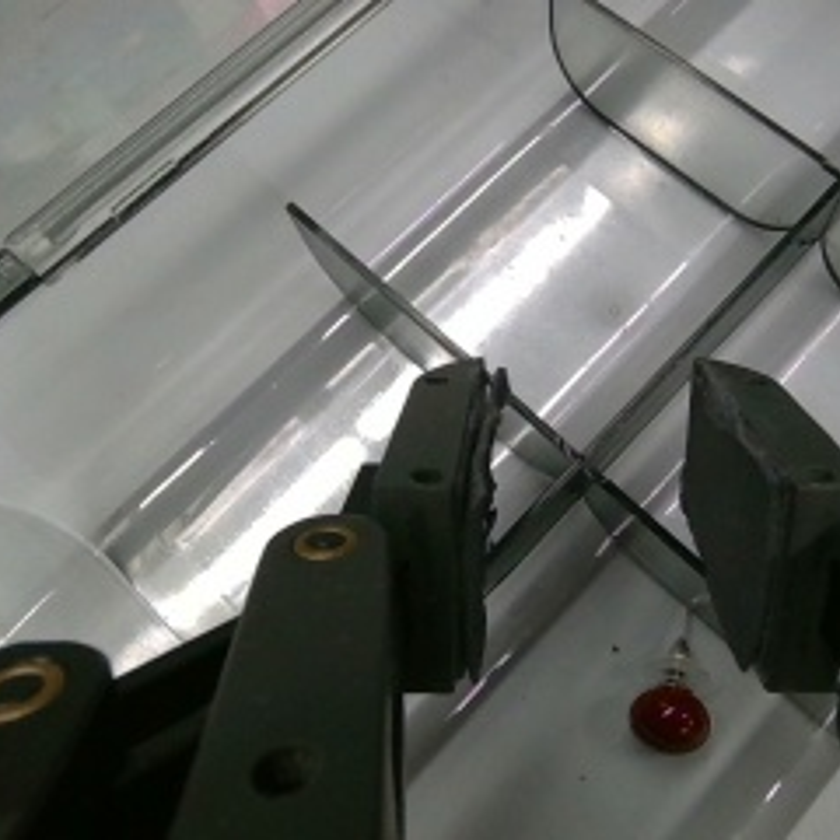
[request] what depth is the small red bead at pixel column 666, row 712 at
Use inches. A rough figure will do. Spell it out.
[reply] four inches
